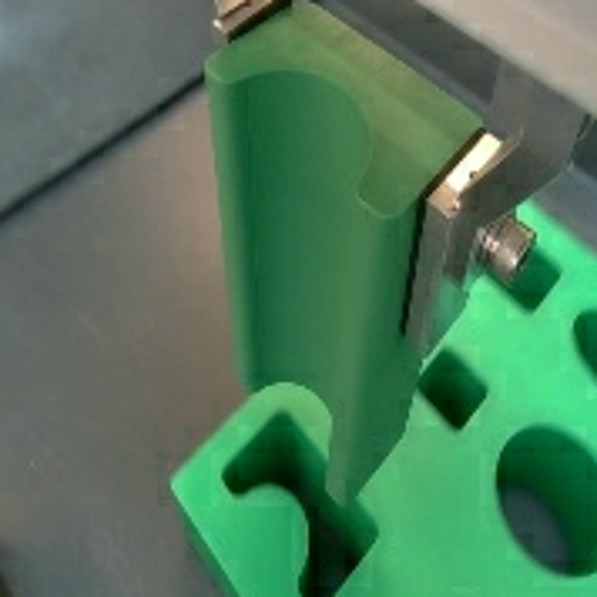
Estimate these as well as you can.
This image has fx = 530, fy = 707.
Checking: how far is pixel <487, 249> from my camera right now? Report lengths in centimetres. Maybe 11.4 cm.
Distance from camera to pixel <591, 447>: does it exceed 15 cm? Yes
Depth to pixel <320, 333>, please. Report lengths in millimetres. 164 mm or so.
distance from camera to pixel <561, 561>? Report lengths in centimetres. The camera is 25.0 cm from pixel <561, 561>.
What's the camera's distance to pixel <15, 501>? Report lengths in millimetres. About 268 mm from the camera.
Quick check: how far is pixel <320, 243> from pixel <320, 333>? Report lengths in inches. I get 1.0 in.
